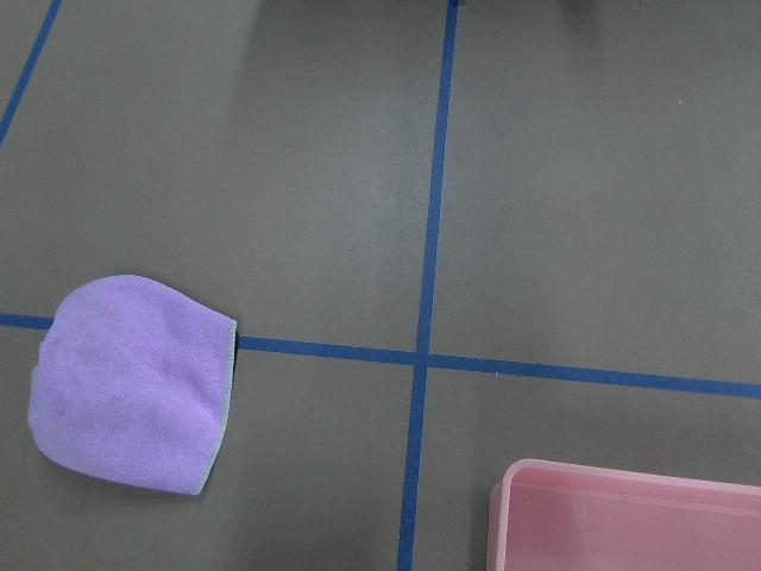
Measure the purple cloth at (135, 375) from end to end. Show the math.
Physical size ≈ 14.4 cm
Edges: (106, 478), (161, 285)
Apparent size = √((161 - 106)² + (478 - 285)²) = 201 px
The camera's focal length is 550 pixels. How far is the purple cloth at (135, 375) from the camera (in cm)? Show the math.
Distance = focal length · physical size / apparent size = 550 · 14.4 / 201 = 39.4 cm
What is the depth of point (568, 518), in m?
0.38
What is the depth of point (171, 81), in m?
0.52
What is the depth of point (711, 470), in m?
0.38
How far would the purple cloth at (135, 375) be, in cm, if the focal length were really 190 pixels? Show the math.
Distance = focal length · physical size / apparent size = 190 · 14.4 / 201 = 13.6 cm
